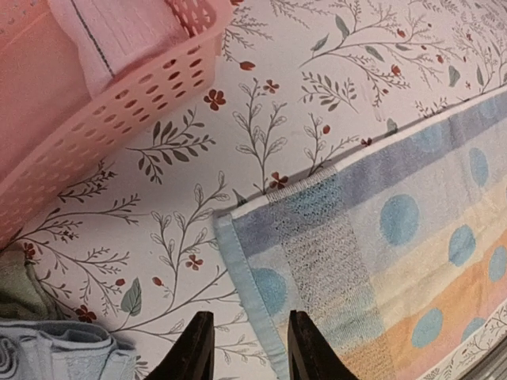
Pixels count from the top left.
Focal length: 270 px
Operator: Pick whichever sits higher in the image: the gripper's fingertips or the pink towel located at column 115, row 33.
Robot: the pink towel located at column 115, row 33
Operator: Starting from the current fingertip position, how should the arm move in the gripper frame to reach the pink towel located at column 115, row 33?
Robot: left: 8.2 cm, up: 11.4 cm, forward: 9.5 cm
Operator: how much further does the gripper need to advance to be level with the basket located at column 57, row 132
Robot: 4.4 cm
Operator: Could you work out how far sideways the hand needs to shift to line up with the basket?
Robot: left: 9.4 cm
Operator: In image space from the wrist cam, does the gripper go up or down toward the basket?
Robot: up
